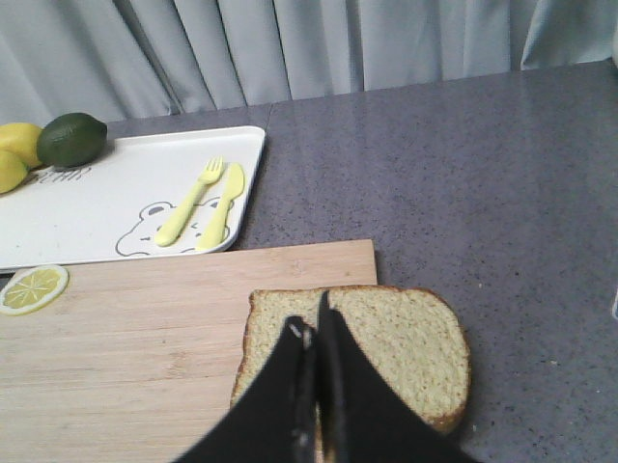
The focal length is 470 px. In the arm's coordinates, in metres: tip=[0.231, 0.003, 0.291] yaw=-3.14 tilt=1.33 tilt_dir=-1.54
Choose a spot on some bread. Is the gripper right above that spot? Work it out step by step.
Bread: pixel (408, 333)
Going straight down, the gripper lands: below the picture
Error right in the picture ≈ 0.037 m
Error up in the picture ≈ 0.131 m
Picture right, in the arm's axes = (cos(yaw), sin(yaw)) = (cos(-3.14), sin(-3.14)) = (-1.000, -0.002)
Picture up, in the arm's axes = (-sin(yaw), cos(yaw)) = (0.002, -1.000)
Move = error right × picture right + error up × picture up = 0.037 × (-1.000, -0.002) + 0.131 × (0.002, -1.000) = (-0.037, -0.131) m
Target = tip + move = (0.231, 0.003) + (-0.037, -0.131) = (0.194, -0.128) m
Length of the move = √((-0.037)² + (-0.131)²) = 0.136 m
Lined up (within 0.02 m)? 0.136 ≥ 0.02, so no
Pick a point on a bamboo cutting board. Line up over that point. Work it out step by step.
Bamboo cutting board: pixel (117, 373)
Going straight down, the gripper lands: below the picture
Error right in the picture ≈ -0.164 m
Error up in the picture ≈ 0.135 m
Picture right, in the arm's axes = (cos(yaw), sin(yaw)) = (cos(-3.14), sin(-3.14)) = (-1.000, -0.002)
Picture up, in the arm's axes = (-sin(yaw), cos(yaw)) = (0.002, -1.000)
Move = error right × picture right + error up × picture up = -0.164 × (-1.000, -0.002) + 0.135 × (0.002, -1.000) = (0.164, -0.135) m
Target = tip + move = (0.231, 0.003) + (0.164, -0.135) = (0.395, -0.132) m
Length of the move = √(0.164² + (-0.135)²) = 0.212 m
Lined up to begin with (within 0.02 m)? 0.212 ≥ 0.02, so no
